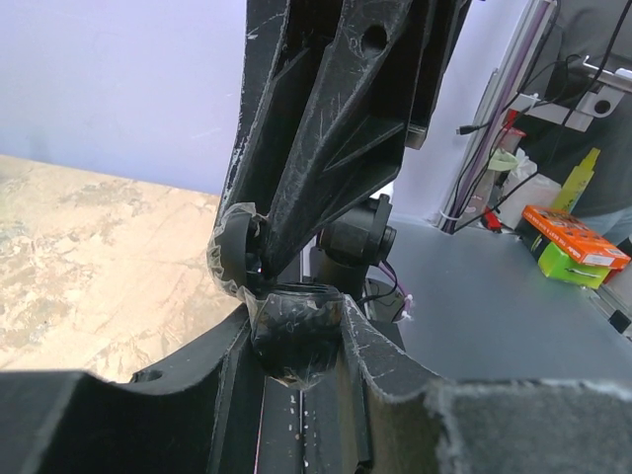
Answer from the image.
In the comparison between pixel <551, 34> and pixel <59, 345>, the closer to the camera is pixel <59, 345>.
In the comparison between pixel <521, 74> and pixel <528, 198>, the closer to the camera is pixel <521, 74>.
In the comparison between pixel <134, 83> and pixel <67, 271>, the closer to the camera is pixel <67, 271>.
The distance from the camera to pixel <543, 346> is 0.533 metres.
The vector from pixel <521, 74> to pixel <67, 271> has a length of 0.736 metres.
The actual distance between pixel <543, 346> and pixel <134, 83> is close to 0.760 metres.
The vector from pixel <59, 345> to pixel <528, 198> has a length of 0.849 metres.
